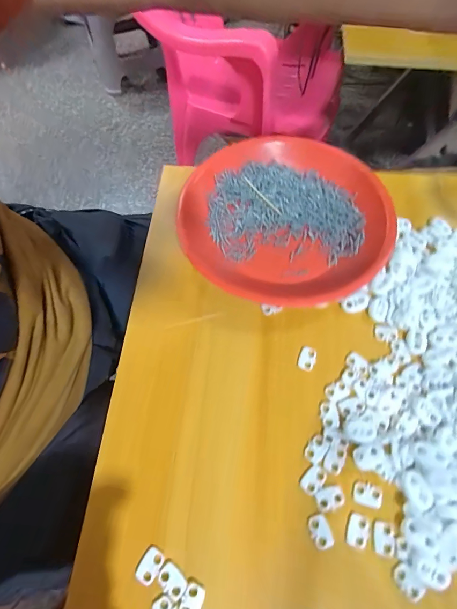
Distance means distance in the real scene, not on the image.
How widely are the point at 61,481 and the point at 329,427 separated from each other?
0.280 m

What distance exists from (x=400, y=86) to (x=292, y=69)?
0.454 meters

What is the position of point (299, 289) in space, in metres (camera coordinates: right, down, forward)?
(0.060, -0.013, 0.280)

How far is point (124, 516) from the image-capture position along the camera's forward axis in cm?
22.0

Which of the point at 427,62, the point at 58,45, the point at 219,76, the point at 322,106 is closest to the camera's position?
the point at 427,62

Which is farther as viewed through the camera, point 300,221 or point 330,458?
point 300,221

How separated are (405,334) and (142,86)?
5.061 feet

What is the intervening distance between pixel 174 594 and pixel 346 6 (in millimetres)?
368

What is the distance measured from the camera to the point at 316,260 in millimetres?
303

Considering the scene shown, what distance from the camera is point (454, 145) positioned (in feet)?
2.400

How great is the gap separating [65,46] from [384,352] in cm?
193.0

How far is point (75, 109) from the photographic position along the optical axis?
132.4cm

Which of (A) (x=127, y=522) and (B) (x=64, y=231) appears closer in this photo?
(A) (x=127, y=522)

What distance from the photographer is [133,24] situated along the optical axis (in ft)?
4.597

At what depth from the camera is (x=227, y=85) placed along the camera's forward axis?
0.793 m

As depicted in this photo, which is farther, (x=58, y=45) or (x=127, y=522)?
(x=58, y=45)

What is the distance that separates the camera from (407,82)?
3.332 feet

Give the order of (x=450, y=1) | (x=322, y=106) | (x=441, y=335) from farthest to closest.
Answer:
1. (x=322, y=106)
2. (x=441, y=335)
3. (x=450, y=1)

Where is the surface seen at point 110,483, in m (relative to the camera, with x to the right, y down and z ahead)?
(-0.082, 0.124, 0.228)

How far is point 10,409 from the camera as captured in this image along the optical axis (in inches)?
9.21

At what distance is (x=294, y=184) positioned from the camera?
0.332m

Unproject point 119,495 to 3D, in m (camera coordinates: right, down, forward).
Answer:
(-0.075, 0.132, 0.226)

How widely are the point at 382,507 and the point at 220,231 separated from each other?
9.97 inches
